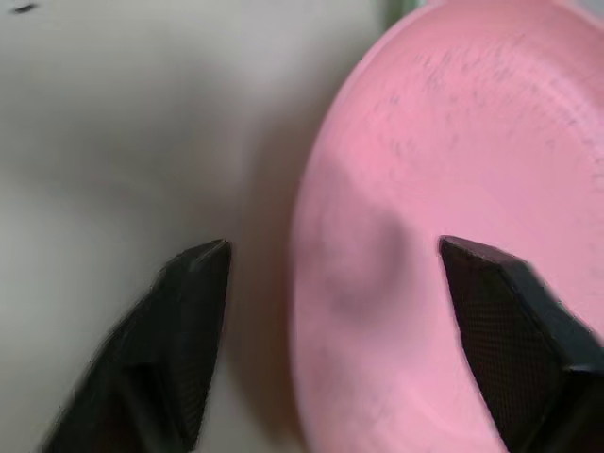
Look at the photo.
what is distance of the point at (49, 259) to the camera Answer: roughly 3.4 inches
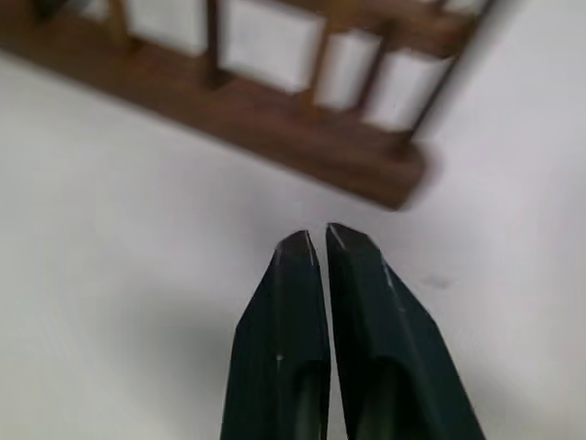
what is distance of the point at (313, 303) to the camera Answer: roughly 2.7 inches
